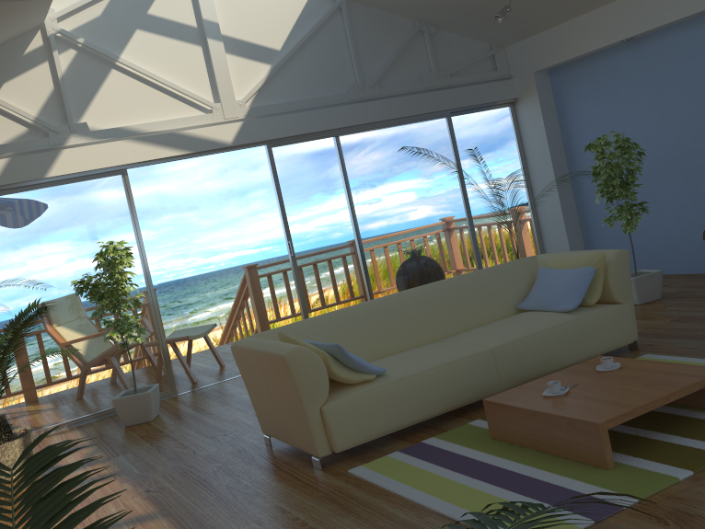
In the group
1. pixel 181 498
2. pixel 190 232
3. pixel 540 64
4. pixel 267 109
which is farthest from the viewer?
pixel 190 232

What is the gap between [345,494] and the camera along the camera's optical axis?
378cm

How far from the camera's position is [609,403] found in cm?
358

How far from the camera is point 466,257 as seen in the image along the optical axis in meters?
8.36

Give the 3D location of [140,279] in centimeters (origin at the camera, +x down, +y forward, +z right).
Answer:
(12, 691, -180)

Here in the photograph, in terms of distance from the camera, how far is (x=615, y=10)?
7.25m

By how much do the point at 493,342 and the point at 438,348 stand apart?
32 cm

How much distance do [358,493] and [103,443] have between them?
2.72 m

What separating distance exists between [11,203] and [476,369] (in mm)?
4036

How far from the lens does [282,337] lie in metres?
4.62

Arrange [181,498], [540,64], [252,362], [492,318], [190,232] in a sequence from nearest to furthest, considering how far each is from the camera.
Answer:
[181,498]
[252,362]
[492,318]
[540,64]
[190,232]

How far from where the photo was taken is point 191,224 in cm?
1370

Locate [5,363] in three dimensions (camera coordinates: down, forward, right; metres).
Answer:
(0.66, 5.41, -2.30)

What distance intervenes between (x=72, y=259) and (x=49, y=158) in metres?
0.84

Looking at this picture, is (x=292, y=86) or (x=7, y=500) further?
(x=292, y=86)

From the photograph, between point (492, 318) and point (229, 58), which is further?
point (229, 58)

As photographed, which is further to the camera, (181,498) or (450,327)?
(450,327)

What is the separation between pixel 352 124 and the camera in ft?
25.3

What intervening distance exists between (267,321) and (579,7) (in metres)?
4.77

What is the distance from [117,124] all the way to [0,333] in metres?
2.01

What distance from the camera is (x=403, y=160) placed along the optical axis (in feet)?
26.4

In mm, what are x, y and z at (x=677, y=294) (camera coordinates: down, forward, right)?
(244, 6652, 2637)

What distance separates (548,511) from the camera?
1.02 metres
